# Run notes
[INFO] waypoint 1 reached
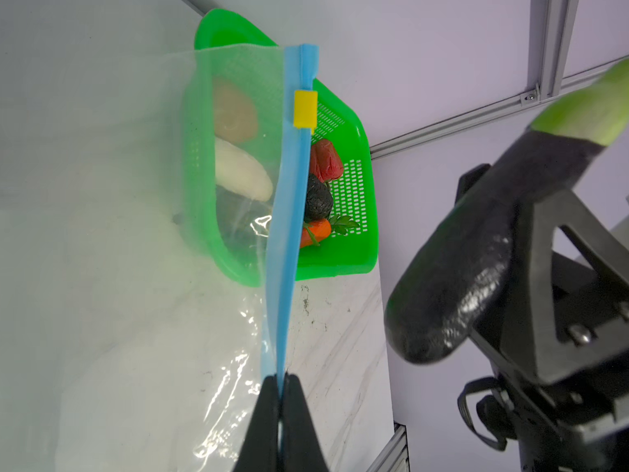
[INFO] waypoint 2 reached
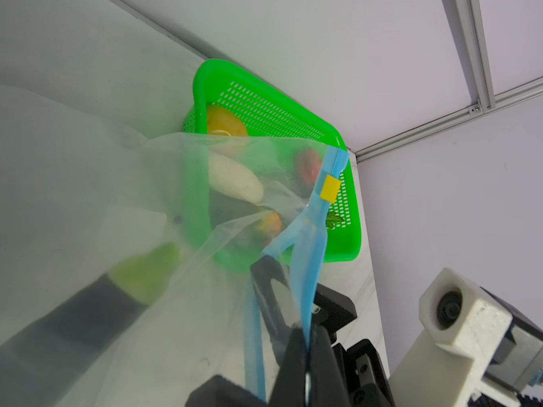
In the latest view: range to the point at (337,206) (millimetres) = 572
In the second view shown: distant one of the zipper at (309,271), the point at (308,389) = zipper at (309,271)
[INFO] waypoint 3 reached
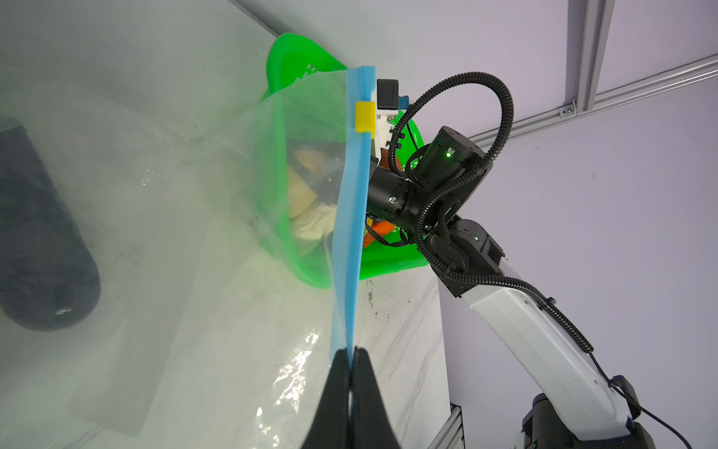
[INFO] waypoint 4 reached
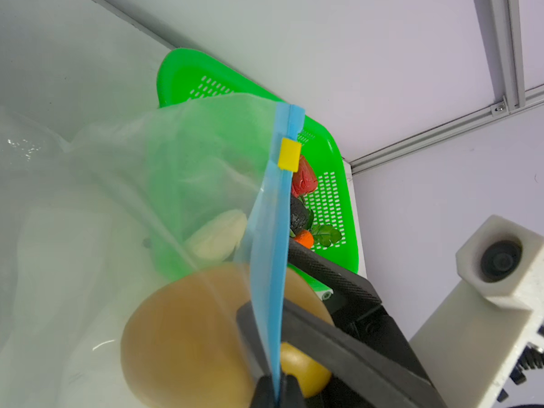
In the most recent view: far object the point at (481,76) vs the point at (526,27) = point at (481,76)
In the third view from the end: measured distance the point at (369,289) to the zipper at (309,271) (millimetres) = 713
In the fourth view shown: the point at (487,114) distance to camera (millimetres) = 698
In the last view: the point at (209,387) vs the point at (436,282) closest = point at (209,387)
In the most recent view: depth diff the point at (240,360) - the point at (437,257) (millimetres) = -628
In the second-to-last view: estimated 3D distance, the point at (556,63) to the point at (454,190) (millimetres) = 436
